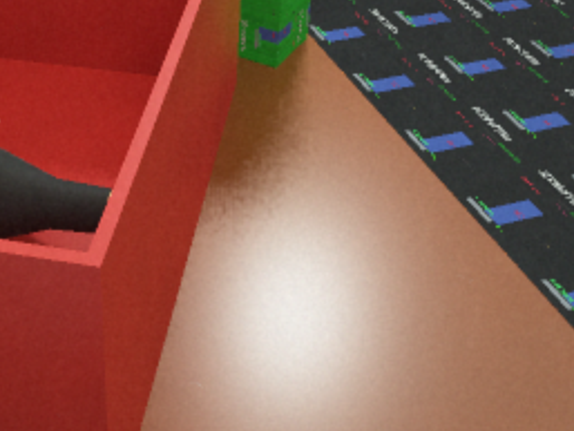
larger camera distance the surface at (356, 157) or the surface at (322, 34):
surface at (322, 34)
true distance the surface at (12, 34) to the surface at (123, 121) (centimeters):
13
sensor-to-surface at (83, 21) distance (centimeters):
76
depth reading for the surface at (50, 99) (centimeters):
75
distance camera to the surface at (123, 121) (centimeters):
73
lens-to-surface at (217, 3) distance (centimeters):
61
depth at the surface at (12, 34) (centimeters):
77
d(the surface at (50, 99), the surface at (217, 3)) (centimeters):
20
